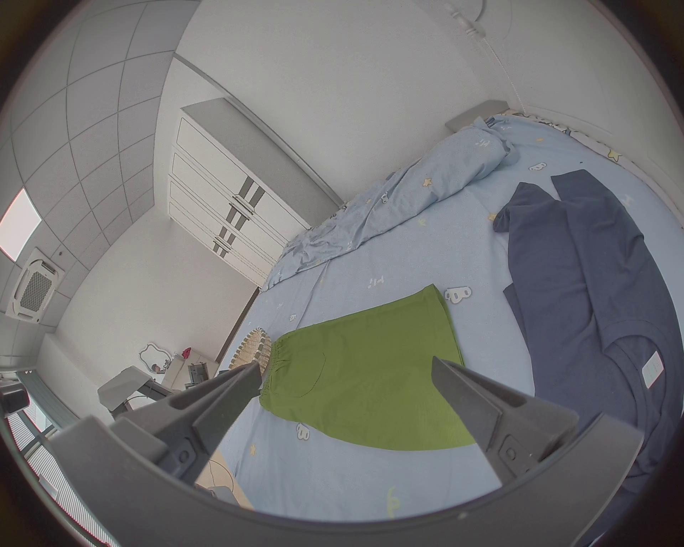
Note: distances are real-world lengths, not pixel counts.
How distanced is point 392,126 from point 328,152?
23.06 inches

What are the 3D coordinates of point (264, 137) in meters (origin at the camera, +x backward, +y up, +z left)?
(-1.365, 1.235, 0.695)

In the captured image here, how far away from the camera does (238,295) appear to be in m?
3.336

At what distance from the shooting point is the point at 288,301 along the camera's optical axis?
0.875 meters

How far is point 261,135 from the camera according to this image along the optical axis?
1.349 metres

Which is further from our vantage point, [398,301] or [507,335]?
[398,301]

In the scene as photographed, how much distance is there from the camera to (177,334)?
7.860 ft

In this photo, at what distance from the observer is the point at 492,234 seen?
30.9 centimetres

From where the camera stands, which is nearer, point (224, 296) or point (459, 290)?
point (459, 290)

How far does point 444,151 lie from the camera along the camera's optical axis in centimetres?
52.4

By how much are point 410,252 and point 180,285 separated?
146.84 inches

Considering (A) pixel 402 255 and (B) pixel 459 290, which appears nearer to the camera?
(B) pixel 459 290

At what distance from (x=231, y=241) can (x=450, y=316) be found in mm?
2245

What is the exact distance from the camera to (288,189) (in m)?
1.406

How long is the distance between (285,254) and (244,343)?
0.713 meters

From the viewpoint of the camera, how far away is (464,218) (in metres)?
0.395

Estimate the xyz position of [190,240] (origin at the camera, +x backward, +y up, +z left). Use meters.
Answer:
(-2.905, 0.654, 2.892)

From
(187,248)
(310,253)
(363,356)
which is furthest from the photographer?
(187,248)

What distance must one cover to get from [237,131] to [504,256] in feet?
6.139

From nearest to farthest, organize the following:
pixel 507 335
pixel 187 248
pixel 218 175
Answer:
pixel 507 335, pixel 218 175, pixel 187 248

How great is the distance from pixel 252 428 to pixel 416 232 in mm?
780

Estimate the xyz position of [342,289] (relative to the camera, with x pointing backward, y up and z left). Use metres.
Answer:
(-0.597, -0.050, -0.005)

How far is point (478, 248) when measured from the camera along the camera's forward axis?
32.1 centimetres
